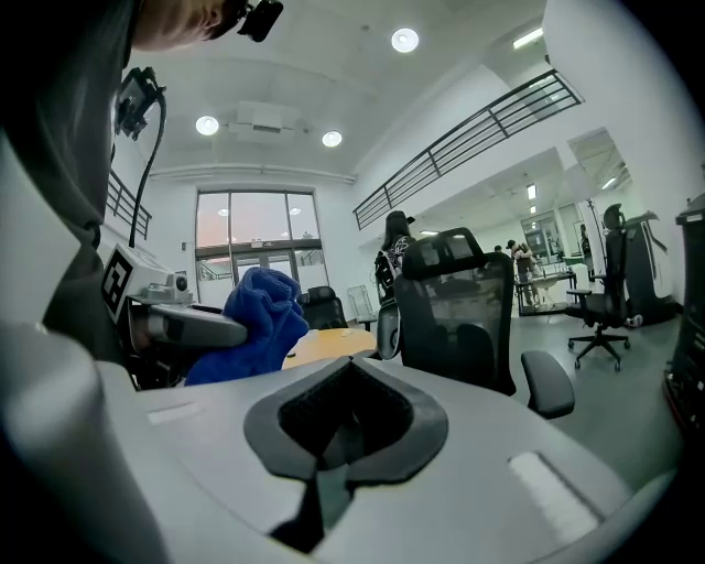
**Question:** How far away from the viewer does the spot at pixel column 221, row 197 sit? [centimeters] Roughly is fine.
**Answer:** ~399cm

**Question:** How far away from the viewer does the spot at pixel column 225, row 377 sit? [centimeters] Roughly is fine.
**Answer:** ~11cm

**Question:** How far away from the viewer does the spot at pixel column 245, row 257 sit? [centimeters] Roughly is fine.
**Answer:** ~421cm

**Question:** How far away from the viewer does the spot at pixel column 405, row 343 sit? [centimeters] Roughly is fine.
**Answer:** ~74cm

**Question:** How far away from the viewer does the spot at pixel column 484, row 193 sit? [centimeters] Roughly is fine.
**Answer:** ~263cm

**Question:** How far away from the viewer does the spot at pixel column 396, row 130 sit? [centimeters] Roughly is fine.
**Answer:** ~353cm

